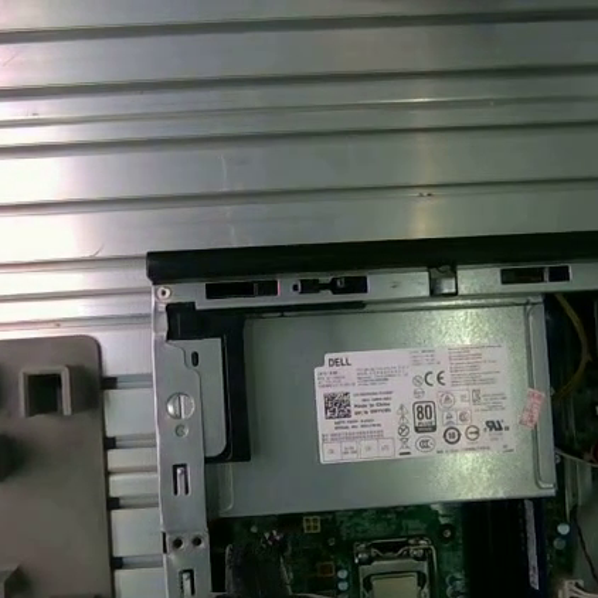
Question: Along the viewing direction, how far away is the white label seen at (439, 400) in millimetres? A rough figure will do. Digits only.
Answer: 218

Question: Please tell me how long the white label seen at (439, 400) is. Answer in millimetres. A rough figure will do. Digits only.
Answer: 76

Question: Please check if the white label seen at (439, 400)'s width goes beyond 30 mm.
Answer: Yes

